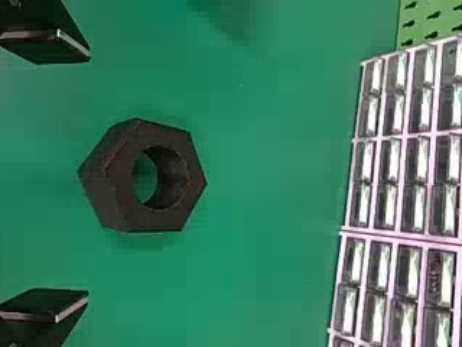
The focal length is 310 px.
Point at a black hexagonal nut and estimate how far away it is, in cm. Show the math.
Position in the image: (137, 138)
Endpoints: (80, 177), (202, 173)
Size in the image = sqrt((202 - 80)^2 + (177 - 173)^2) = 122 px
Physical size ≈ 9.7 cm
Distance = focal length * physical size / size in the image = 310 * 9.7 / 122 = 24.6 cm
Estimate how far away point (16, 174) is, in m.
0.219
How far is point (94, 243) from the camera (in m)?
0.258
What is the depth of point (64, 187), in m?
0.241
